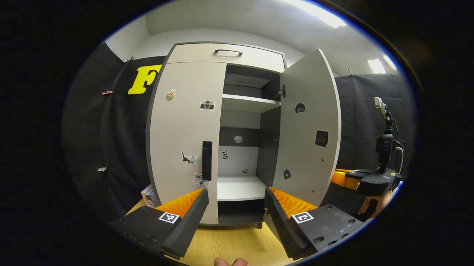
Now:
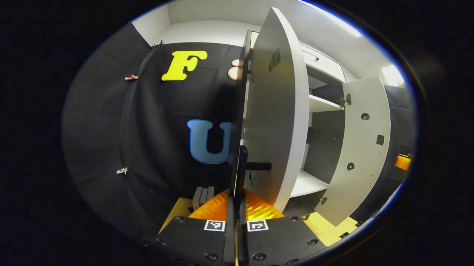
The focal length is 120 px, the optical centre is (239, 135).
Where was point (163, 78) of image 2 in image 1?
[128, 92]
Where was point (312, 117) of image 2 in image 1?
[259, 118]
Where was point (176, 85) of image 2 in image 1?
[138, 97]
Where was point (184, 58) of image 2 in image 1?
[146, 72]
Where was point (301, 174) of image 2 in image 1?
[250, 178]
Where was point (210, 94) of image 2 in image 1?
hidden
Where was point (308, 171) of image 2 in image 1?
[259, 176]
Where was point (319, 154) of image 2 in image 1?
[265, 158]
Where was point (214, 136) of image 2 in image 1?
hidden
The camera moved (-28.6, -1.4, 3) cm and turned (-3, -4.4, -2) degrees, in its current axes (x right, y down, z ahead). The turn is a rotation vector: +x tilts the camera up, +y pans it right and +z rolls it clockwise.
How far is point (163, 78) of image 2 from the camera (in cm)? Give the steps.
Same point in image 1: (128, 92)
Lens distortion: too large to triangulate
Estimated depth ≈ 54.8 cm
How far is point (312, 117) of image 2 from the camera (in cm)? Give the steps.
Same point in image 1: (259, 118)
Lens distortion: too large to triangulate
Estimated depth ≈ 67.1 cm
